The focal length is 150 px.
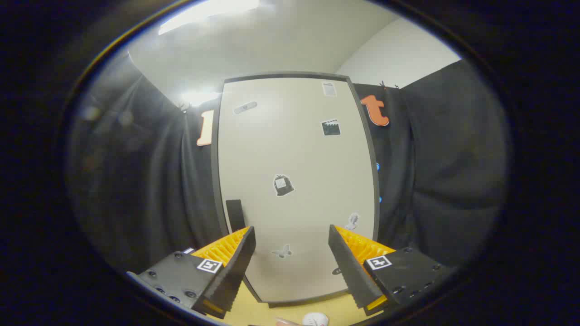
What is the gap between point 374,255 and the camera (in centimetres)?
8.1

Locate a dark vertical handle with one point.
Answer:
(235,215)

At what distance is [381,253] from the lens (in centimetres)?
7.8

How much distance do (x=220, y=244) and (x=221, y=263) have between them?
0.03m

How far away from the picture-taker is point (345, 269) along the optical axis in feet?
0.28

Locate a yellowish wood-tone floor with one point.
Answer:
[290, 313]

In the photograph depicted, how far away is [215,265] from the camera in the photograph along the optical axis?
62mm

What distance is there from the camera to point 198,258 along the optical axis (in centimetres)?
6.5

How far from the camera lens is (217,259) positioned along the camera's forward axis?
0.08m

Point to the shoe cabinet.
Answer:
[296,181]

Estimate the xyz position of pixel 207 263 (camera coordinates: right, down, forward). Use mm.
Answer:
(-54, 68, 62)

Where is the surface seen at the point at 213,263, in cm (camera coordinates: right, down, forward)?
(-5.1, 6.8, 6.4)

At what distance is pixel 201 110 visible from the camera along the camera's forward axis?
0.74 meters

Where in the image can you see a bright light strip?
(208,11)

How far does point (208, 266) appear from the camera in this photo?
2.33 inches

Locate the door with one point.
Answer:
(272, 154)
